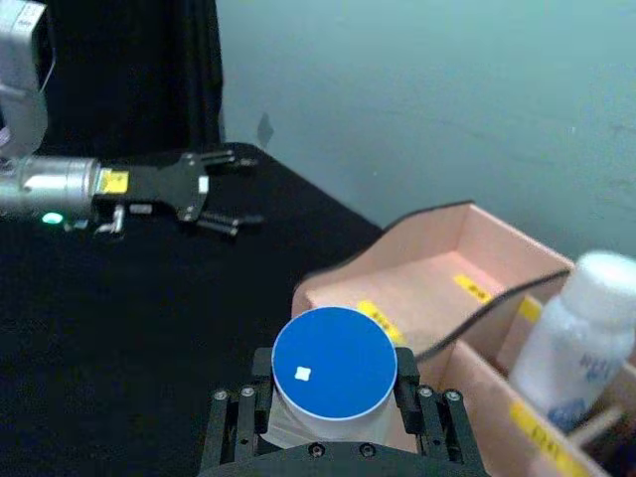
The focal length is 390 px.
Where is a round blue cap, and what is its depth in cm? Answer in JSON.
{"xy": [334, 360], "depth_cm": 14.6}
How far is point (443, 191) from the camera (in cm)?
48.6
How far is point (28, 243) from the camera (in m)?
0.499
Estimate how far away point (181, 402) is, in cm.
32.6
